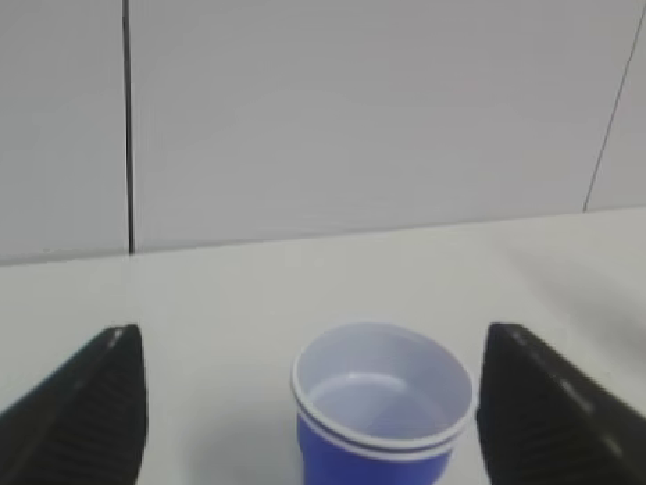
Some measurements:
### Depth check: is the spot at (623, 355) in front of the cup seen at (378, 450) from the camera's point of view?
No.

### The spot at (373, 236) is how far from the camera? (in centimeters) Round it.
~54 centimeters.

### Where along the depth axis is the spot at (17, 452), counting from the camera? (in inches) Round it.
~3 inches.

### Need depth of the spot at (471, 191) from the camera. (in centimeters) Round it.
~57 centimeters.

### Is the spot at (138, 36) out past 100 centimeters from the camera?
No.

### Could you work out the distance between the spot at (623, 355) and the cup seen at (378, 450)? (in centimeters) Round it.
~27 centimeters.

